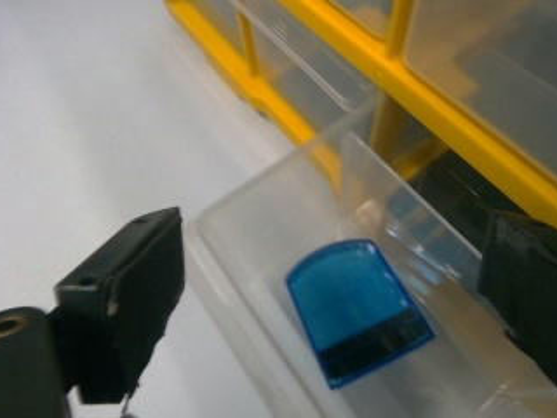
The difference in camera distance, the spot at pixel (40,70) minus the spot at pixel (112,190), is 3 inches.
The difference in camera distance, the spot at pixel (86,87) minus the spot at pixel (107,206), is 2 inches.
The difference in camera distance, the spot at pixel (107,211) minus the spot at pixel (204,342), is 2 inches.
